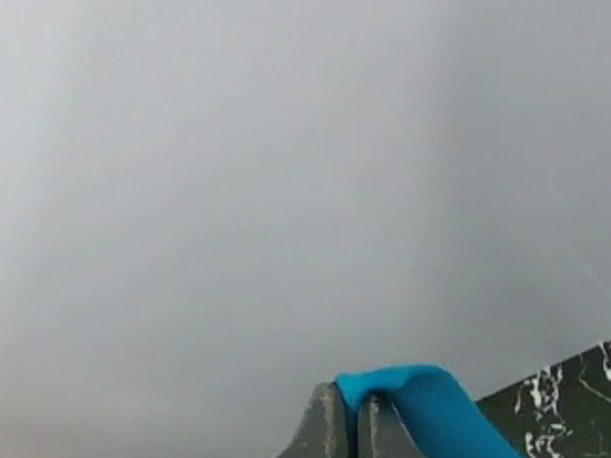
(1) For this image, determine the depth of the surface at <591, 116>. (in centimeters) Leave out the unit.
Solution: 63.9
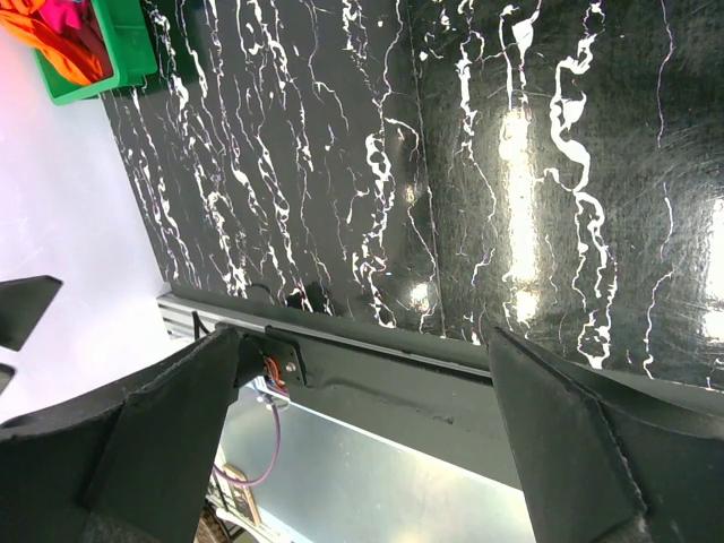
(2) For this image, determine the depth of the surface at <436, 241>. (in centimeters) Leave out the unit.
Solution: 40.7
